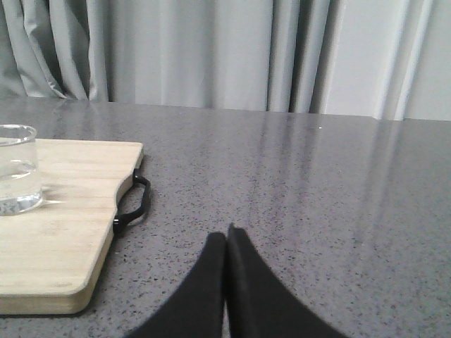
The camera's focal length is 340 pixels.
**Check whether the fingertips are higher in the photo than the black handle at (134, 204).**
No

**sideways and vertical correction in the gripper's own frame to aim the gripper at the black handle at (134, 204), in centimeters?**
Left by 9.0 cm, then down by 9.0 cm

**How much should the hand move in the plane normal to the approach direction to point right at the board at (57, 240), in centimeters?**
Left by 11.9 cm, then down by 6.8 cm

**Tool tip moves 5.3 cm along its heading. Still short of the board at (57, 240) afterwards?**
Yes

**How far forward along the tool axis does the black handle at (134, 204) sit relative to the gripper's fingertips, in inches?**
About 8.2 in

